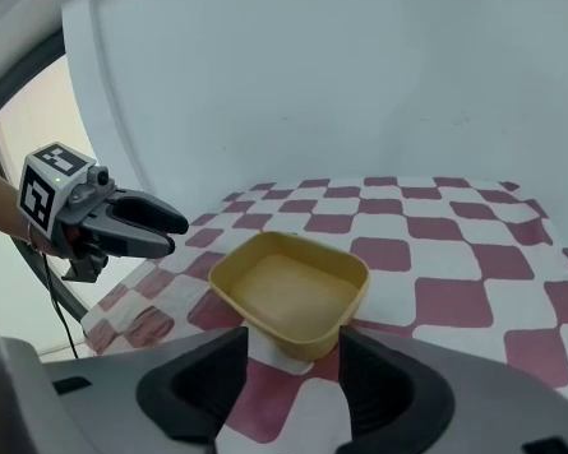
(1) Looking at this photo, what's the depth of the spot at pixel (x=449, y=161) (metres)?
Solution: Roughly 0.480 m.
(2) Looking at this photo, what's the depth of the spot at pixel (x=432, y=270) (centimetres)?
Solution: Roughly 20.1 cm.
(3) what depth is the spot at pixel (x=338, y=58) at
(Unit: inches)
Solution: Roughly 23.5 in.
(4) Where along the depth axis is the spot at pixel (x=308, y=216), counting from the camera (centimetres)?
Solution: Roughly 39.1 cm.
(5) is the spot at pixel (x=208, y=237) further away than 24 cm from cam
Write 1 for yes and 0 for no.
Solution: 1
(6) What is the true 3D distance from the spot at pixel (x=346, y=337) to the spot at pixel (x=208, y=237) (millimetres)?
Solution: Roughly 391 mm.
